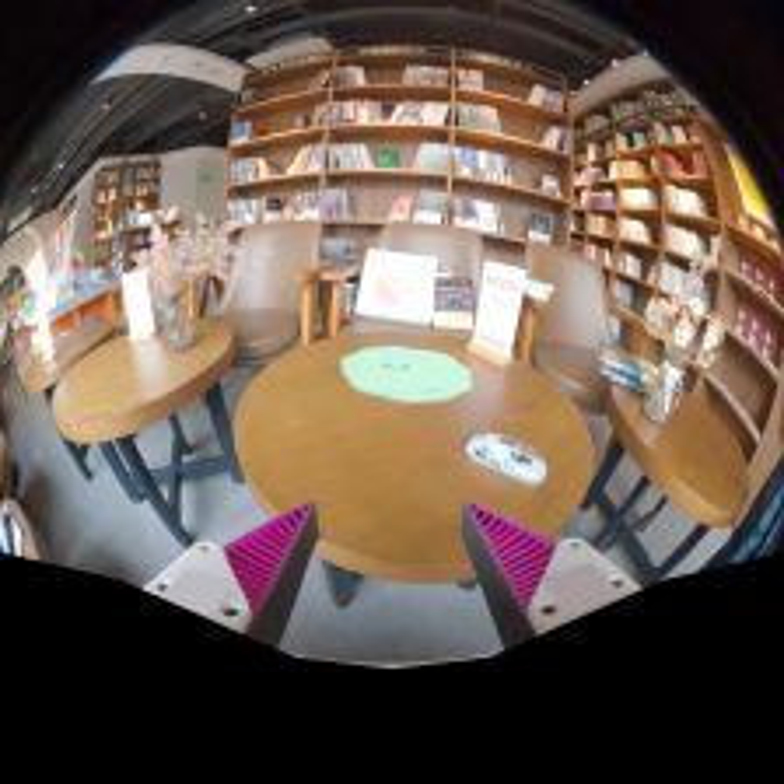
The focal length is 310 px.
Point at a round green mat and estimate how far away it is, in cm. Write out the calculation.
Position in the image: (407, 376)
Endpoints: (344, 374), (470, 374)
Apparent size = 470 - 344 = 126 px
Physical size ~ 24.8 cm
Depth = focal length * physical size / apparent size = 310 * 24.8 / 126 = 61.0 cm
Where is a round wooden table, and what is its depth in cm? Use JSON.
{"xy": [334, 439], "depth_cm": 41.4}
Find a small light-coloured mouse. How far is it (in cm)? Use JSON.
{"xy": [505, 456], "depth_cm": 37.4}
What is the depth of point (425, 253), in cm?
120.8
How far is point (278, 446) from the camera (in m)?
0.39
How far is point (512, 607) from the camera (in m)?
0.07
